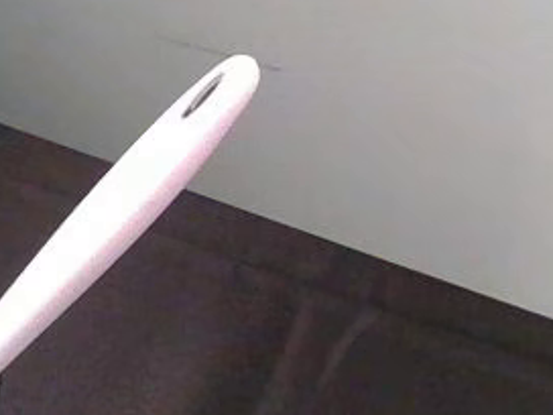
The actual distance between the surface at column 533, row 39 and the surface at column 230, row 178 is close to 32.4 cm.
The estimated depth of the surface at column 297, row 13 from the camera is 68.6 cm.
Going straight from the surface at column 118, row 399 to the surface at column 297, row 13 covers 45.9 cm.
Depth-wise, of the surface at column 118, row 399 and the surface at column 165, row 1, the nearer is the surface at column 118, row 399.
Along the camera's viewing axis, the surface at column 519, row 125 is 65.6 cm out.
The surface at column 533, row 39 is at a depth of 61.7 cm.
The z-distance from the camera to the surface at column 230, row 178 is 80.6 cm.
